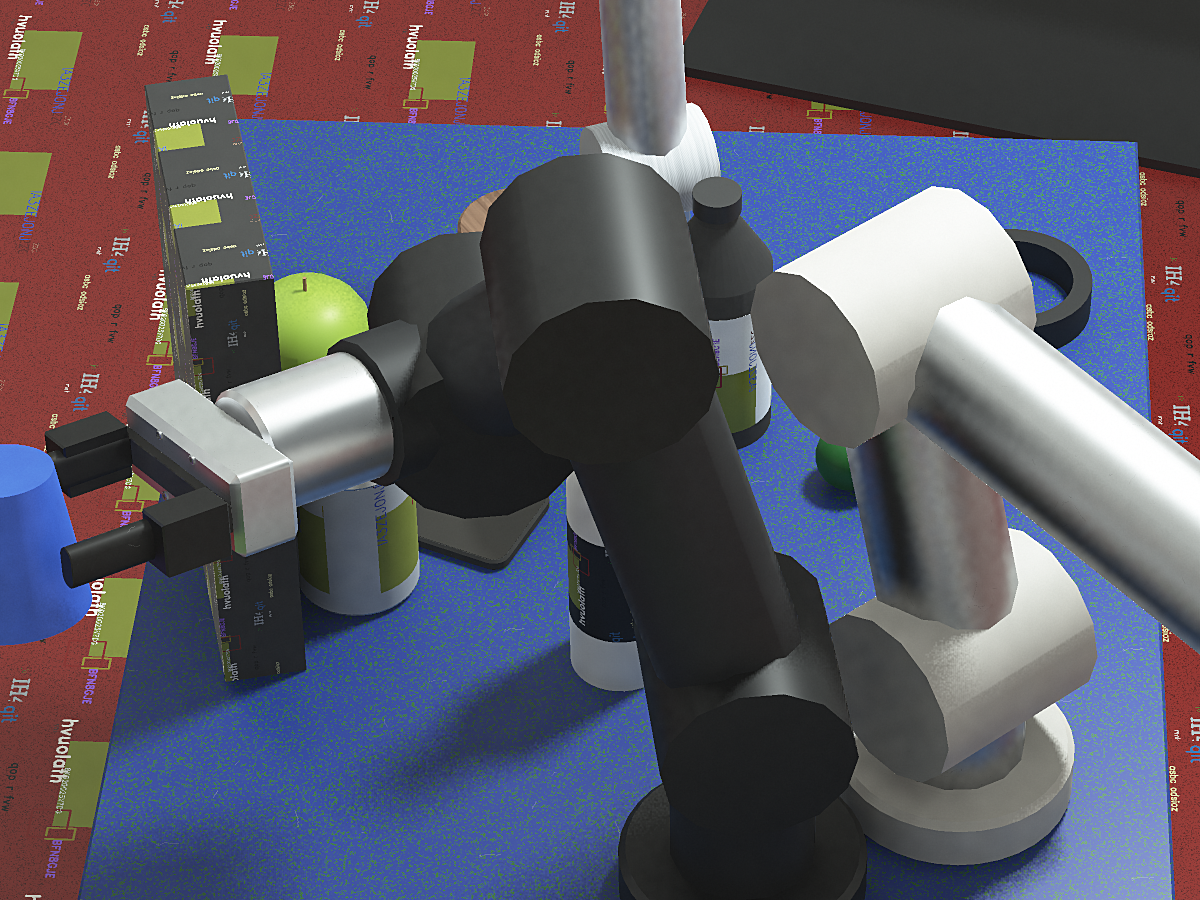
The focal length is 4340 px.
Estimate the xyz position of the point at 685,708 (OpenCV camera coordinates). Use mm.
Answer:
(45, 135, 2274)

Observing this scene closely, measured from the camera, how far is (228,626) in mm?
2538

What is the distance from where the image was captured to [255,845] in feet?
8.10

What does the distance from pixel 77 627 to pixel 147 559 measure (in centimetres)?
132.0

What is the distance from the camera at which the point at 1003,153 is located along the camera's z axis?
293.6 cm

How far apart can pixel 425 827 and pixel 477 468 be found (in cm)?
27.5

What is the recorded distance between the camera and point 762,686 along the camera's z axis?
7.423 ft

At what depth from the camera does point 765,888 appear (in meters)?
2.38

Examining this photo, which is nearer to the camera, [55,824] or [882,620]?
[882,620]

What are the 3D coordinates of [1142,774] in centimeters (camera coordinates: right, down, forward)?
(31.2, 18.7, 250.1)

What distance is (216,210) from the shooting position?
2.42 metres

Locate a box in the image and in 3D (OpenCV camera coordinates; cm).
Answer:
(223, 337), at (-20.8, -6.2, 239.5)

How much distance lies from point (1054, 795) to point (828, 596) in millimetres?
232

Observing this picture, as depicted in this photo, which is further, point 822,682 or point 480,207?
point 480,207

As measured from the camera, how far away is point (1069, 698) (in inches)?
100.30

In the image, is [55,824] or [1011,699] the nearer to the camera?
[1011,699]

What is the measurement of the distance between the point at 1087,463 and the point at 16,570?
54.9 centimetres

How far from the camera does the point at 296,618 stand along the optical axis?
2545 millimetres
